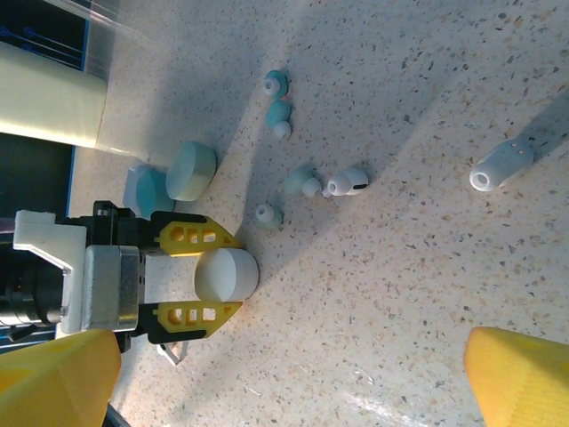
Question: Which one is closer to the lens, the blue case at (147,189) or the green case at (191,172), in this image?
Answer: green case

Question: Please compute the straight-line distance between the green case at (191,172) and the short white tube at (502,164). Measure in centimetres. Just the number.
Answer: 23.3

Question: I'd like the distance from the camera to point (433,162). Measure in centimetres. Just the number.
Answer: 17.4

Question: Under 40 cm from the camera, point (32,193)? Yes or no?
Answer: no

Question: Estimate depth: the short white tube at (502,164). Measure in centimetres. Just the number.
Answer: 13.8

Question: Ranking point (551,335) and point (166,39) by distance from the camera, which comes out farther?
Answer: point (166,39)

Question: Which is further off, point (25,84) or point (530,57)?
Answer: point (25,84)

